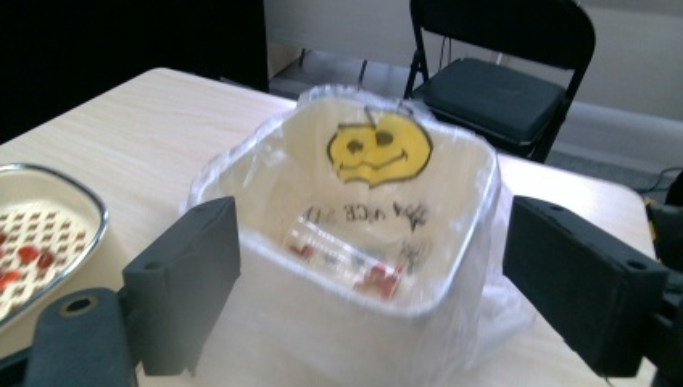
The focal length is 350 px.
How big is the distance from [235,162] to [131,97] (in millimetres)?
459

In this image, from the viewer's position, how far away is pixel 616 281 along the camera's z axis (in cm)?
6.4

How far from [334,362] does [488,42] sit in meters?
0.837

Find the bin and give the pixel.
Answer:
(363,266)

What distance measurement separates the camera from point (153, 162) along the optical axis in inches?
18.44

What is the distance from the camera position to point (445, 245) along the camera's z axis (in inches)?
11.48

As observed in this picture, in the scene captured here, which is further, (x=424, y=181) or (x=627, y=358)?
(x=424, y=181)

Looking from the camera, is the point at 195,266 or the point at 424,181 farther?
the point at 424,181

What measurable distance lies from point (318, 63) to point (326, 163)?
77.60 inches

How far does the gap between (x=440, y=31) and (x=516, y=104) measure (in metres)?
0.302

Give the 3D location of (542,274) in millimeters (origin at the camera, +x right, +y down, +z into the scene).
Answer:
(49, 20, 84)

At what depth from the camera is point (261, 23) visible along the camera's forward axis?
1.423m

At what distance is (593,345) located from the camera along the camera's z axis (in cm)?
7.0

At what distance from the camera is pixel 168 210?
0.406 meters

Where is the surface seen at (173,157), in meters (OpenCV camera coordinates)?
(-0.229, -0.049, 0.476)

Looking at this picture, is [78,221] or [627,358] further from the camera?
[78,221]

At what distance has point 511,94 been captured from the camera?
1026mm

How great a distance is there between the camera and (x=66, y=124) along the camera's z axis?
0.529m
